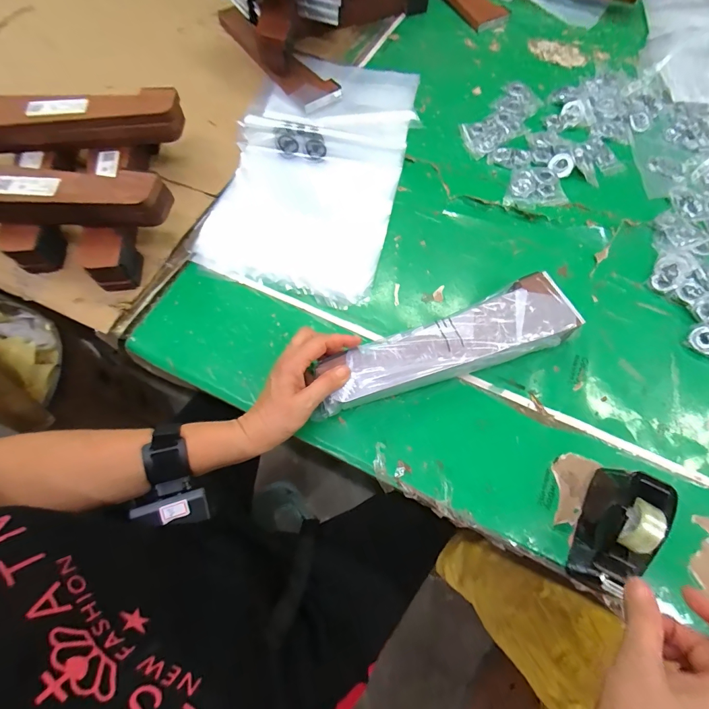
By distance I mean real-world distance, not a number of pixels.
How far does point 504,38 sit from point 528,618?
1033 mm

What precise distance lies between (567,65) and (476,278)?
0.517 m

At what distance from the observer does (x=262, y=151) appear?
0.609 metres

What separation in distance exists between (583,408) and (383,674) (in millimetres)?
798

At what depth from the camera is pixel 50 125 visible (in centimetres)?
52.0

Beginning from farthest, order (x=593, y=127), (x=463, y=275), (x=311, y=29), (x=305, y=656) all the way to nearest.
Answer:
(x=311, y=29) > (x=593, y=127) > (x=463, y=275) > (x=305, y=656)

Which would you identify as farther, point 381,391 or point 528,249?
point 528,249

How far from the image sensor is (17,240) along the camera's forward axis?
48.3 centimetres

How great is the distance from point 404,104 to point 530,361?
497 millimetres

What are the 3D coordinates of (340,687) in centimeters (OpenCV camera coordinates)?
(-1.5, 36.7, 41.5)

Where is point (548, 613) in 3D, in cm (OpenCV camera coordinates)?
(30.4, 40.6, 58.8)

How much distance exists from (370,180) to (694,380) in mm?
496

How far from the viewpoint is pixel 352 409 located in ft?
1.467

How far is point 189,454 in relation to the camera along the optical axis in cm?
35.1

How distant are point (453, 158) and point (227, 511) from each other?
662mm

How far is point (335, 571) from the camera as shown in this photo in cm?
46.0

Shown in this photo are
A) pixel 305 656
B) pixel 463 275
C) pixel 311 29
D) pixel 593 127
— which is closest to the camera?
pixel 305 656

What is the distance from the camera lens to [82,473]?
318 millimetres

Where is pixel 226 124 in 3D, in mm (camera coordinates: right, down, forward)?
(-216, -390, 636)

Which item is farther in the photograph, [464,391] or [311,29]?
[311,29]

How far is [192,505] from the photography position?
0.350 metres

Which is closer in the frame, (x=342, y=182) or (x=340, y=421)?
(x=340, y=421)

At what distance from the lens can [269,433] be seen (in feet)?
1.221
